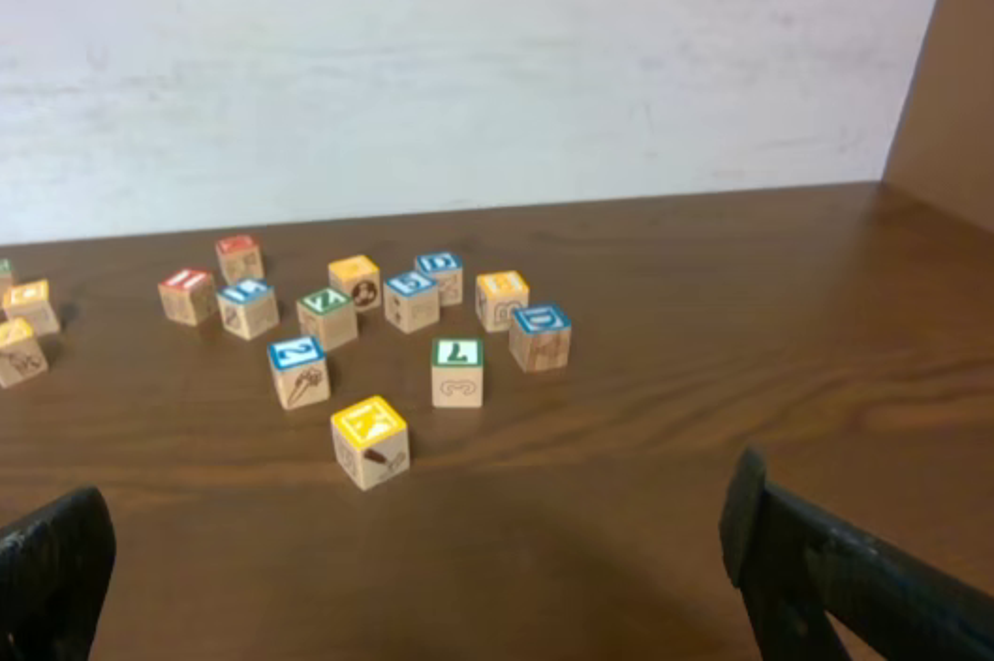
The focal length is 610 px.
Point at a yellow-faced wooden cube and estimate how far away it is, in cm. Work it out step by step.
Position in the image: (502, 292)
Endpoints: (502, 273), (502, 329)
Apparent span = 329 - 273 = 56 px
True span: about 4.1 cm
Distance from the camera = focal length * true span / apparent span = 610 * 4.1 / 56 = 44.7 cm
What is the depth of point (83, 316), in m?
0.474
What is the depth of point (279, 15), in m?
0.518
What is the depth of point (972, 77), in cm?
55.1
